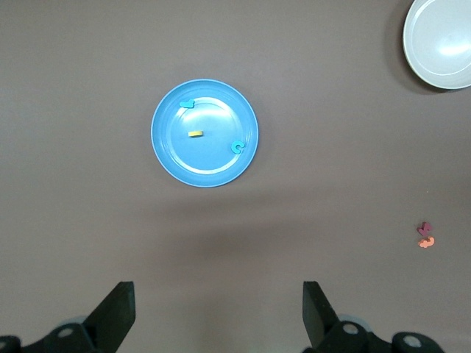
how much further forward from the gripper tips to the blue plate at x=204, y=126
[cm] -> About 38.8 cm, forward only.
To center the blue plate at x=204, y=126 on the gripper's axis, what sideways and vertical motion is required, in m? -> It's 0.052 m left and 0.129 m up.
